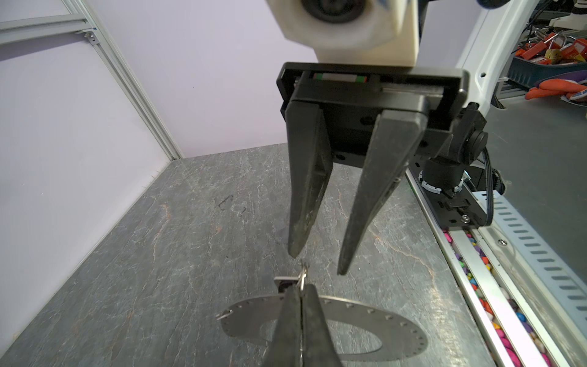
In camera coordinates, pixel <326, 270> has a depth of 32 centimetres.
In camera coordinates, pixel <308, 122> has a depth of 11 centimetres.
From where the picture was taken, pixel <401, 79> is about 10 centimetres away.
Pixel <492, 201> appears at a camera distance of 32 centimetres.
